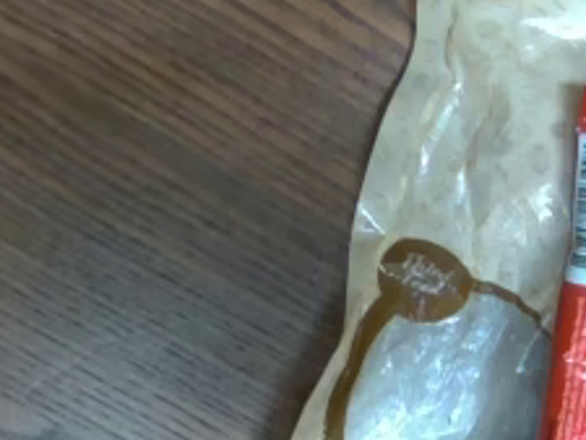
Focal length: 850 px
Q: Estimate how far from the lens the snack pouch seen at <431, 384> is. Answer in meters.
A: ~0.21 m
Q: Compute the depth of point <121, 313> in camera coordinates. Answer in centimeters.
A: ~23 cm
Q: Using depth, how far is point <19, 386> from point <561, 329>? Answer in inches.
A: ~6 in
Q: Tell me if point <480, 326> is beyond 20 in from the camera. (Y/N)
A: N
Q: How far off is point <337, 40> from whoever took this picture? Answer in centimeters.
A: ~21 cm
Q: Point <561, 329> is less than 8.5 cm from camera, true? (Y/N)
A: N
